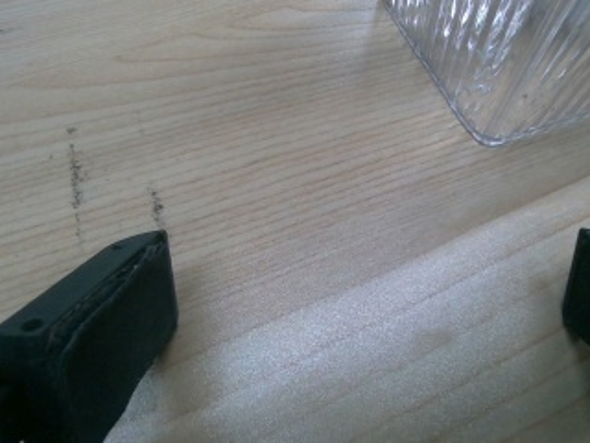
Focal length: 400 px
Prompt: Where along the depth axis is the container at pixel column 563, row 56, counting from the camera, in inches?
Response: 3.7

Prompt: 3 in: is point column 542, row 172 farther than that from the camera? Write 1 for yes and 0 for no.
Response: 1

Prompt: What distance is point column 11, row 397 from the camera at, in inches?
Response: 2.2

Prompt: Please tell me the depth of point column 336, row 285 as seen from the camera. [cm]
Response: 10.4

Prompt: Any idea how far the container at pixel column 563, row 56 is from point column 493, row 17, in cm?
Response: 2.0

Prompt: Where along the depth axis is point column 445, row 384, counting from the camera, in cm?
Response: 9.2

